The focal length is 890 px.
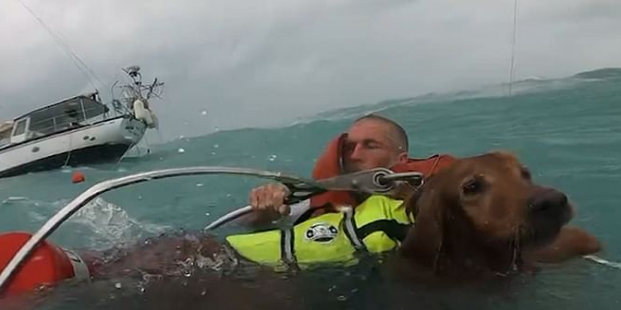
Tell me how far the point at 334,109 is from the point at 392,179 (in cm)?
13

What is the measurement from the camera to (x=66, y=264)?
4.14ft

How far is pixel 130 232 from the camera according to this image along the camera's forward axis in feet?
4.24

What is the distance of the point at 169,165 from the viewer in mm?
1296

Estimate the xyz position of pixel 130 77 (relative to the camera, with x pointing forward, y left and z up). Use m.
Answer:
(1.30, 0.26, 0.11)

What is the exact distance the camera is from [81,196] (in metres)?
1.29

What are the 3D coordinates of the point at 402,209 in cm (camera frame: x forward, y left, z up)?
(127, -13, -8)

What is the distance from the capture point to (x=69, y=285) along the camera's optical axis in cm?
125

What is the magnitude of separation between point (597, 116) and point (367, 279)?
415mm

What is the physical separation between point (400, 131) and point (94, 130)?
454mm

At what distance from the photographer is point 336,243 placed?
1260 mm

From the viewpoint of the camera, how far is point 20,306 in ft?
4.07

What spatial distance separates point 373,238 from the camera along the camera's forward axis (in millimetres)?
1259

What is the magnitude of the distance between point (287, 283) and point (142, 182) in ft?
0.85

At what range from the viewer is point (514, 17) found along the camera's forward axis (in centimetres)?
130

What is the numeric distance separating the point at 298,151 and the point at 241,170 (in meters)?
0.09

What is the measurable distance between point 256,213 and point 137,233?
0.58 feet

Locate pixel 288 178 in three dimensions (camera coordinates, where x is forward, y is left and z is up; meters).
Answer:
(1.28, 0.03, -0.03)
